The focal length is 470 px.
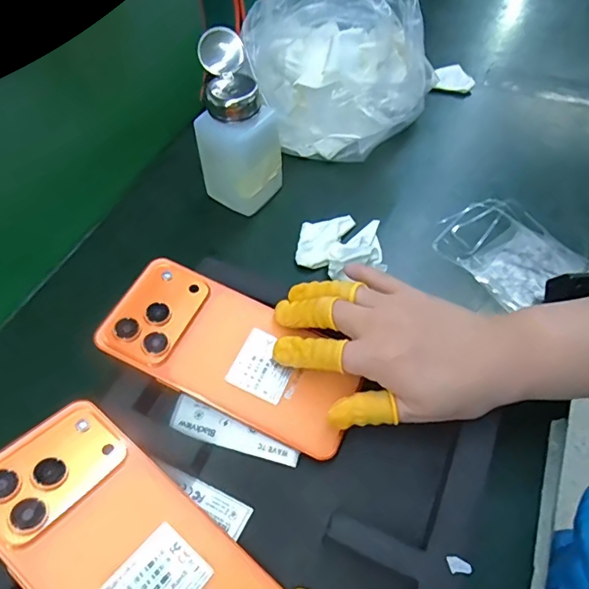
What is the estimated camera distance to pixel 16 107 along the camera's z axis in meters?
1.248

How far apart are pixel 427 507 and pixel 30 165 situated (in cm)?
140.5

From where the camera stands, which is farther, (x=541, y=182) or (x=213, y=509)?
(x=541, y=182)

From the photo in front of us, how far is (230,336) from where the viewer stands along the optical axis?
0.306 m

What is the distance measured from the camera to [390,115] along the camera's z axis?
1.314ft

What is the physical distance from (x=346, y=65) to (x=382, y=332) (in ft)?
0.858

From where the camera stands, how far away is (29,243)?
4.482 feet

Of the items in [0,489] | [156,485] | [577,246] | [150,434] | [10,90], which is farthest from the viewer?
[10,90]

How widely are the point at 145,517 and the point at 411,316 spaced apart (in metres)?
0.176

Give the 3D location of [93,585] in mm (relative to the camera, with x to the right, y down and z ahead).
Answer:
(-92, 134, 217)

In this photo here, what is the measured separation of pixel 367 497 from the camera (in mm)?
277

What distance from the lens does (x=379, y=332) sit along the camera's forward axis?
0.870 ft

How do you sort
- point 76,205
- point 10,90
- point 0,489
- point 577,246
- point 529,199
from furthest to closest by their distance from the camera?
point 76,205 → point 10,90 → point 529,199 → point 577,246 → point 0,489

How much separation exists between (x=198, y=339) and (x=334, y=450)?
10.8 cm

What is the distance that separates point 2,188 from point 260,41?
45.53 inches

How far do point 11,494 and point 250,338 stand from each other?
15.0cm

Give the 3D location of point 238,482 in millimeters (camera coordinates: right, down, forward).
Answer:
(-33, 111, 279)

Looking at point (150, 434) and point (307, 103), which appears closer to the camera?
point (150, 434)

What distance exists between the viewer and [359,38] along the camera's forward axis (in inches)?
16.21

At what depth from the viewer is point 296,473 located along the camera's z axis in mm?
282

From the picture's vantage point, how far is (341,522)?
24.7 centimetres

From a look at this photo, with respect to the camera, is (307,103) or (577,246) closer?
(577,246)

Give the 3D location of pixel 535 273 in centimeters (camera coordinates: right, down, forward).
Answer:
(18.9, -1.6, 37.0)
